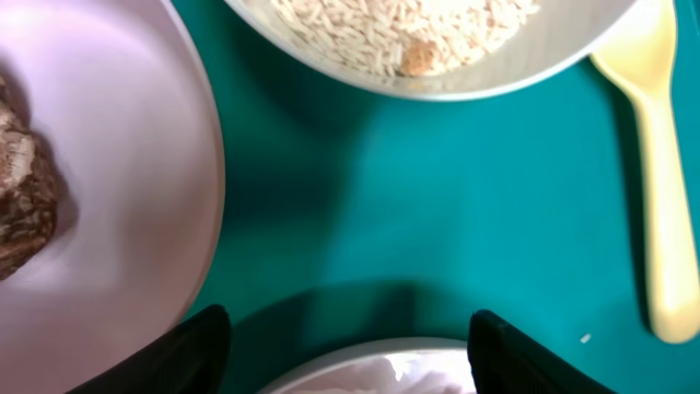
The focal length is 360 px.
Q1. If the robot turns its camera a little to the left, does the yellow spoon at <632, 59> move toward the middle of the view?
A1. no

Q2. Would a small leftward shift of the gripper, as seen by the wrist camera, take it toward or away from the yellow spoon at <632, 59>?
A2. away from

